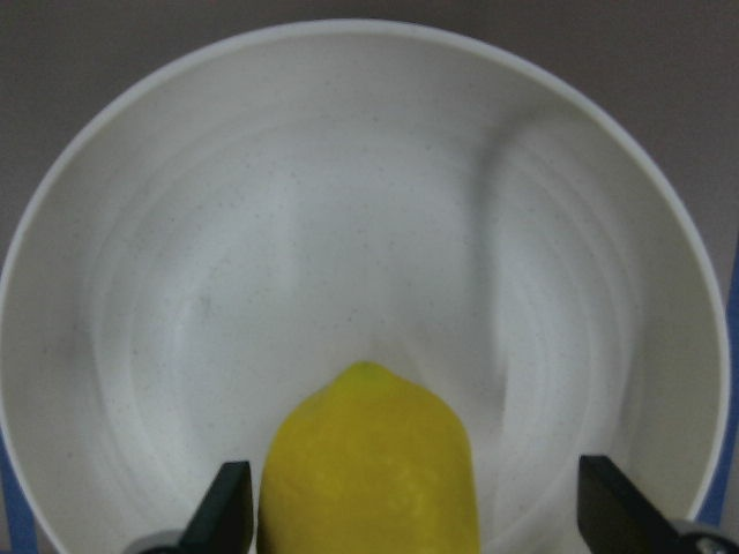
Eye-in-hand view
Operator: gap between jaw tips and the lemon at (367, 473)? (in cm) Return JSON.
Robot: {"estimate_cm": 4.7}
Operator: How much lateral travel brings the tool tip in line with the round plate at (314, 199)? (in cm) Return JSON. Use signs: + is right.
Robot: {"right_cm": -2.8}
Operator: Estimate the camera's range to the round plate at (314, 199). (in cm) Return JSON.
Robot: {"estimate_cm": 15.6}
